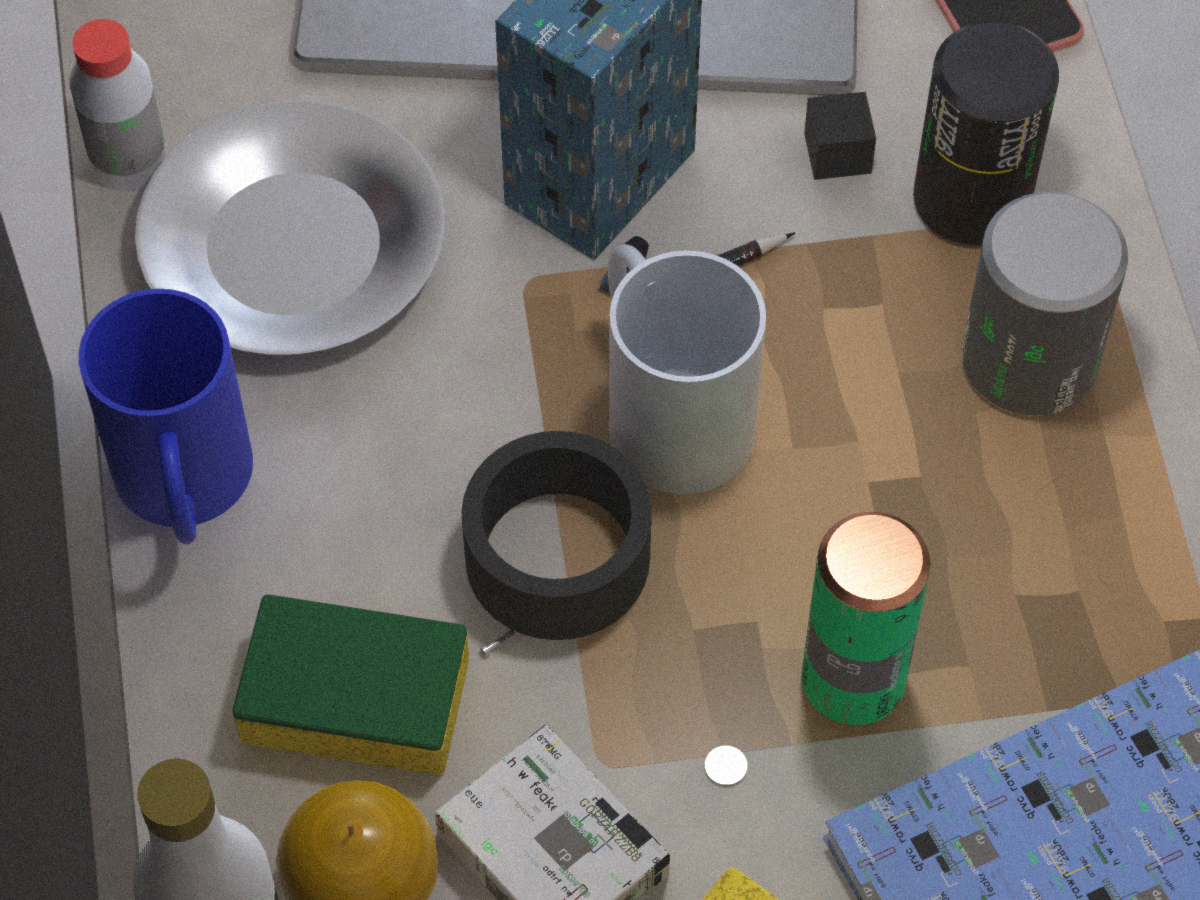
The coin seen at (726,765) sits 1.43 metres from the camera.
The plate seen at (293,224) is at a depth of 1.60 metres.
Going straight from the spot at pixel (1122,317) to the coin seen at (726,765) covers 0.35 metres.
The distance between the lens and the mug seen at (160,371) is 1.51 metres.
The 3D distance between the mug seen at (160,371) and the plate seen at (293,224) comes to 0.14 metres.
The direct distance between the spot at pixel (93,128) and the spot at pixel (58,123) works out to 1.15 metres.
